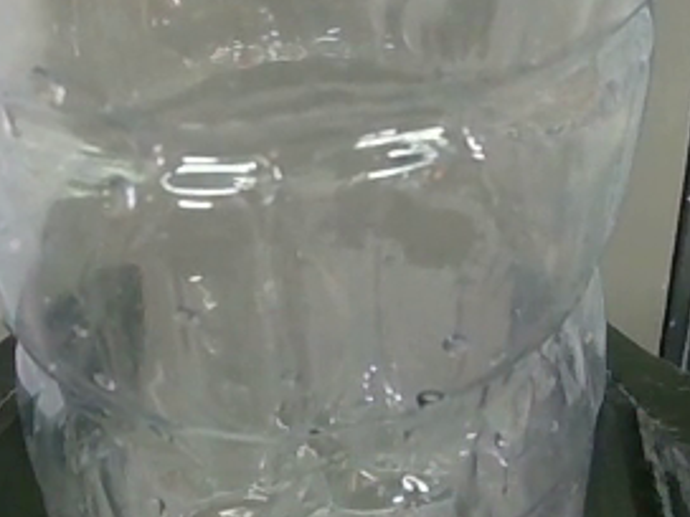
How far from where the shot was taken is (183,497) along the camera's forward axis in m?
0.092

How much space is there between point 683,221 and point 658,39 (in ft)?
0.255

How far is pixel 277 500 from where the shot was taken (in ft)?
0.297

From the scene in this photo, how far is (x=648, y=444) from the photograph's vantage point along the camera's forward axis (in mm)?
89

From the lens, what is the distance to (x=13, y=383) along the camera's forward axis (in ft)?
0.320

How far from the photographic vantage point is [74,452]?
95mm

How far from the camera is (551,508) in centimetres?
9.7

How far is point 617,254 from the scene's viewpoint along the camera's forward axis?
0.431 m

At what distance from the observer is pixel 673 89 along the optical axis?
0.401 m

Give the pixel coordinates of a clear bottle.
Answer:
(282,196)

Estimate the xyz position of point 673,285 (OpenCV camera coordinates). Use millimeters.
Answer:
(140, 11, 430)

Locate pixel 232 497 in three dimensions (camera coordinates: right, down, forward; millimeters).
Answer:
(-10, 21, 91)
